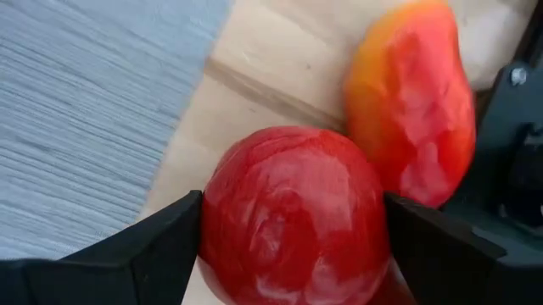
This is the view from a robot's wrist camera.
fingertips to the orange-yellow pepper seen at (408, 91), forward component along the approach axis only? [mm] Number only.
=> 34
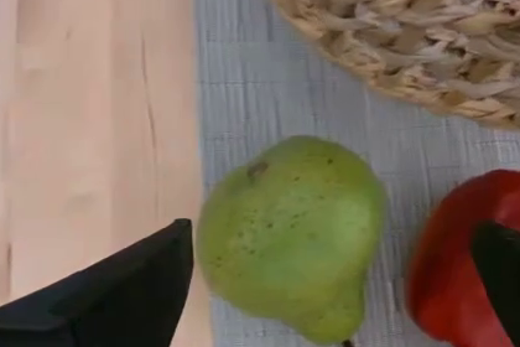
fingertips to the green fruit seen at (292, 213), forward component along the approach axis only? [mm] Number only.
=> 29
